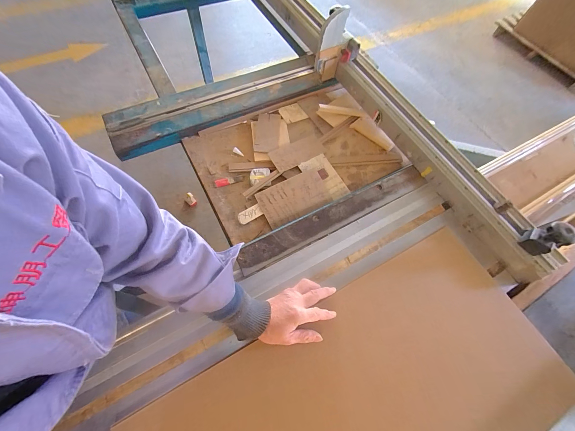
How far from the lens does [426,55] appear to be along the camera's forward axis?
2226 millimetres

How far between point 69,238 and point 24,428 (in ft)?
0.445

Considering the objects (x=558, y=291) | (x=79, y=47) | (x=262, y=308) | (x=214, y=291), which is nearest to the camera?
(x=214, y=291)

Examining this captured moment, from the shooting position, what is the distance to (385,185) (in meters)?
0.640

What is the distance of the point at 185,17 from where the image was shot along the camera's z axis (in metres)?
1.704

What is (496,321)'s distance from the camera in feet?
1.635

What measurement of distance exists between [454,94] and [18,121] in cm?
246.3

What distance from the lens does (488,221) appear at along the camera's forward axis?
55.9 centimetres

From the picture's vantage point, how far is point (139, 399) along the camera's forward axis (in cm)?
42.1

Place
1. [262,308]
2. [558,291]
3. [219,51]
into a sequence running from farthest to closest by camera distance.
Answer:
1. [219,51]
2. [558,291]
3. [262,308]

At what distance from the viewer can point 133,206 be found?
31.0cm

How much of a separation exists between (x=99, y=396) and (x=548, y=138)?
4.465 feet

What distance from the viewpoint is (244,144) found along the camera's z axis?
70.8cm

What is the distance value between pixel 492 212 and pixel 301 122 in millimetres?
533

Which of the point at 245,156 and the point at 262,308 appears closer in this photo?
the point at 262,308

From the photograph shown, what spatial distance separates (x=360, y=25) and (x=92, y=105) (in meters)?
2.268

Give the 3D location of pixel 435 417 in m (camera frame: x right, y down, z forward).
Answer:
(0.256, 0.350, 0.438)

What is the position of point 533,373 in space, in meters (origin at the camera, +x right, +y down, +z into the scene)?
(0.443, 0.284, 0.455)

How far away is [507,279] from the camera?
1.783 ft

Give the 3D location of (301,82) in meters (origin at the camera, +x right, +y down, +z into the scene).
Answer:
(0.043, -0.422, 0.800)

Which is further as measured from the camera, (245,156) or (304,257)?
(245,156)

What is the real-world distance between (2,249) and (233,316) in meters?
0.310

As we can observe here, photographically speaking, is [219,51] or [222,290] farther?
[219,51]
